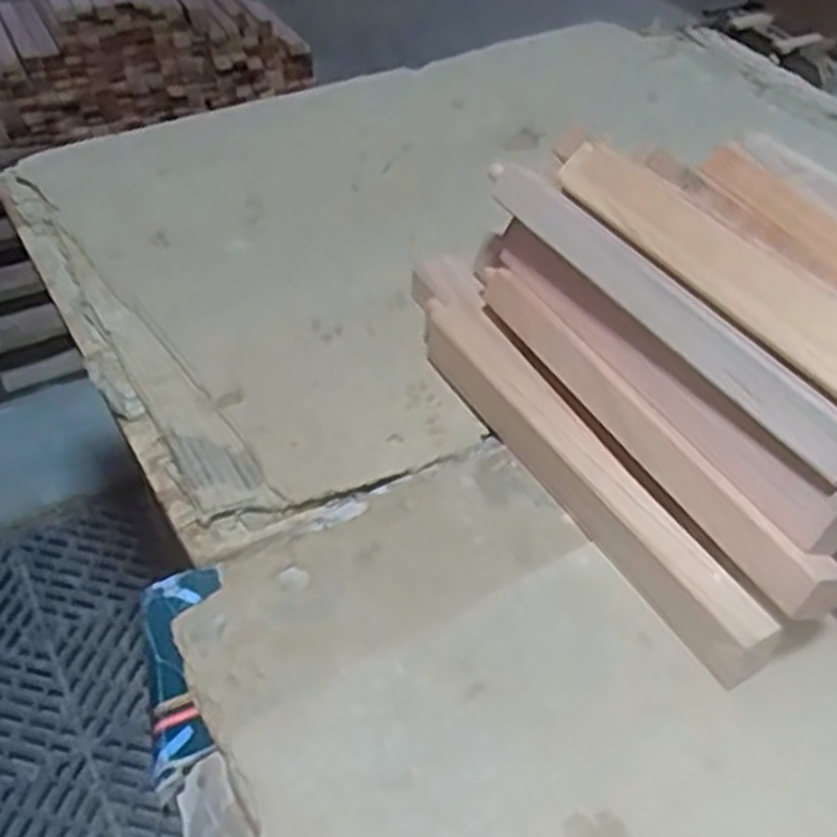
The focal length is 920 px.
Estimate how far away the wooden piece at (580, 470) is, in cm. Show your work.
Opposite edges: (425, 312), (765, 664)
Real span ≈ 32.0 cm
Span in the image = √((765 - 425)² + (664 - 312)²) = 489 px
Distance from the camera = focal length · real span / span in the image = 920 · 32.0 / 489 = 60.2 cm
